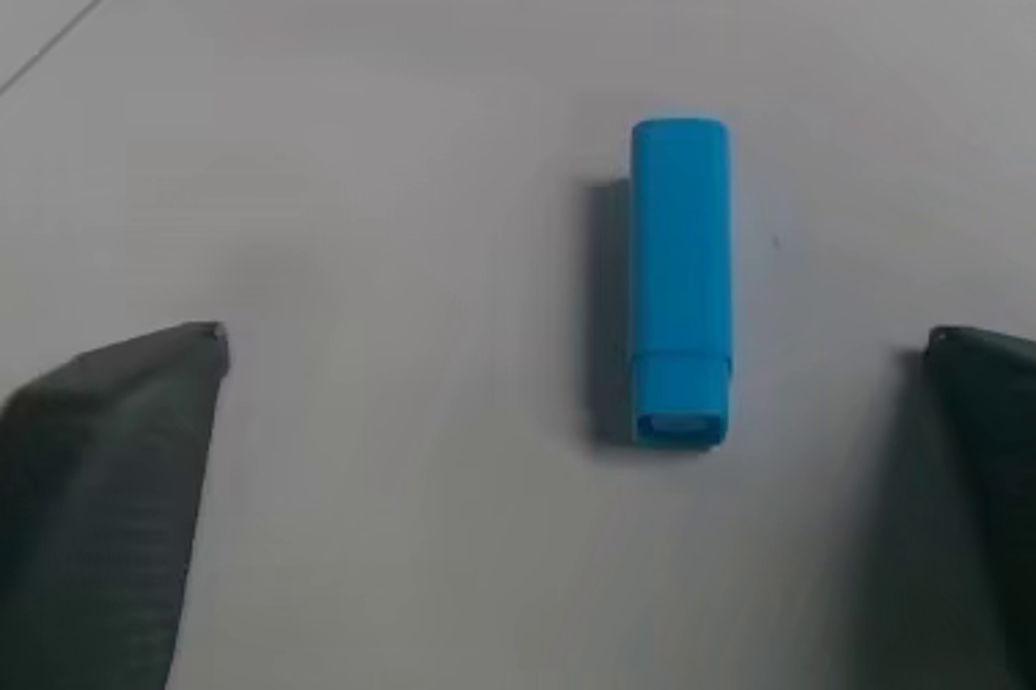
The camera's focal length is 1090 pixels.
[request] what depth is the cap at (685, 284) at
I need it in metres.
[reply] Roughly 0.103 metres
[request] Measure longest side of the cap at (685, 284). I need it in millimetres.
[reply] Roughly 33 millimetres
